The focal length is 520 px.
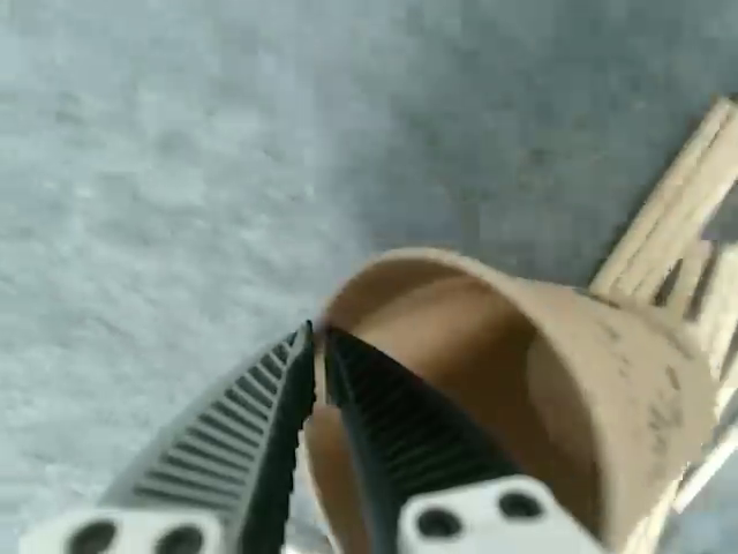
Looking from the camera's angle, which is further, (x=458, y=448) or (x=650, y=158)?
(x=650, y=158)

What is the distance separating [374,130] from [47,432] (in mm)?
154

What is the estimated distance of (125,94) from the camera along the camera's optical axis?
0.134m

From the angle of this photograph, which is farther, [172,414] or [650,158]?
[172,414]

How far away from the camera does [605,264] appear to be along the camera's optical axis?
0.152m

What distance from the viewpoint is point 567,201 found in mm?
143

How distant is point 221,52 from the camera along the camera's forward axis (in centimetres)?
12.9

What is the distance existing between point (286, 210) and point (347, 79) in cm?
3.9

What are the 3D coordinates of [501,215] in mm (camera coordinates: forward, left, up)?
(145, -37, 18)

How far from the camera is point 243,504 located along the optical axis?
0.080 metres

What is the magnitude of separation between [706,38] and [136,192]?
14.9 centimetres

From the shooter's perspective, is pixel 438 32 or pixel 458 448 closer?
pixel 458 448

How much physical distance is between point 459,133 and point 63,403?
0.156 meters

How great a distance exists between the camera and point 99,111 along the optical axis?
0.444ft

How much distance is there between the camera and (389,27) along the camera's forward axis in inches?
4.89

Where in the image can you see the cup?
(554,358)

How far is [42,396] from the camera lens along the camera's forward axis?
17.6 centimetres

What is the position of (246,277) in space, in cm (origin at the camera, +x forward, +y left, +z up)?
(15.5, 3.6, 0.1)
